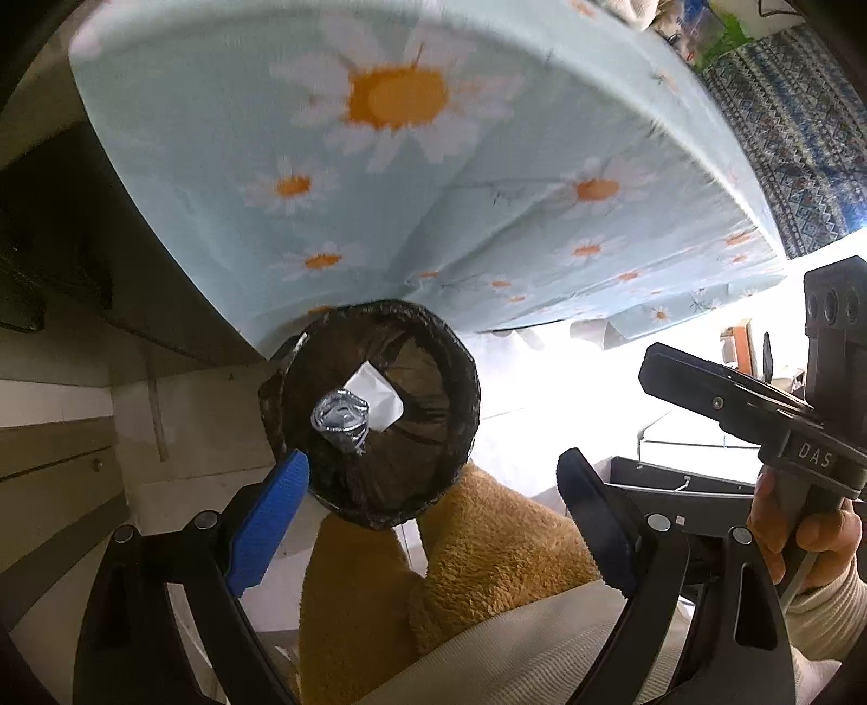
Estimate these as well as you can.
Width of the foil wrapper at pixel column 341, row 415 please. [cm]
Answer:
7.5cm
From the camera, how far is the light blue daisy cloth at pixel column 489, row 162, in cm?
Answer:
Roughly 10.5cm from the viewpoint.
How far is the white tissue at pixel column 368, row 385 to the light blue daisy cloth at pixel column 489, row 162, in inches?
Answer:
I get 14.2in.
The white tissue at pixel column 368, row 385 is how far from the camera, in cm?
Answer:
Somewhere near 43.4cm.
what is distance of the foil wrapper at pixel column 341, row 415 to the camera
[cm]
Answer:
40.7cm from the camera.
